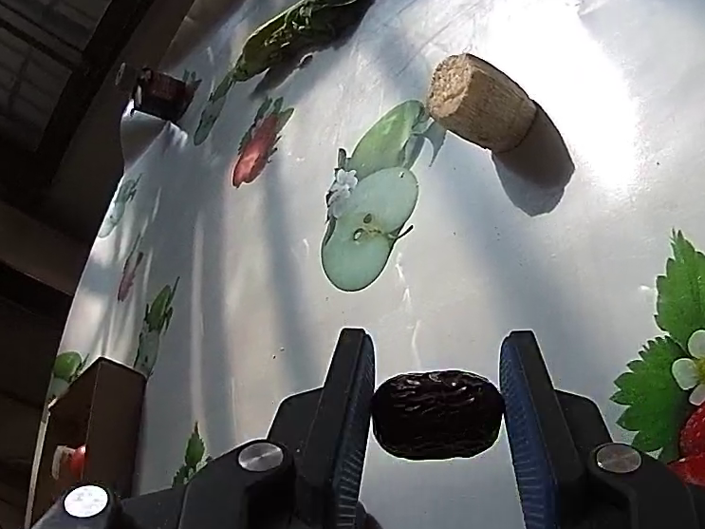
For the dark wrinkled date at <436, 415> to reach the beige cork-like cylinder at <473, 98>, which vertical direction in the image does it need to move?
up

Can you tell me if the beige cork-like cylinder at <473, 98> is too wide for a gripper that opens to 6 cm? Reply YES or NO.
NO

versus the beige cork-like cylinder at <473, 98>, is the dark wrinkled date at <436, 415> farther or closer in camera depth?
closer

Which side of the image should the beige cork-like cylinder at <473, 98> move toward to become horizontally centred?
left

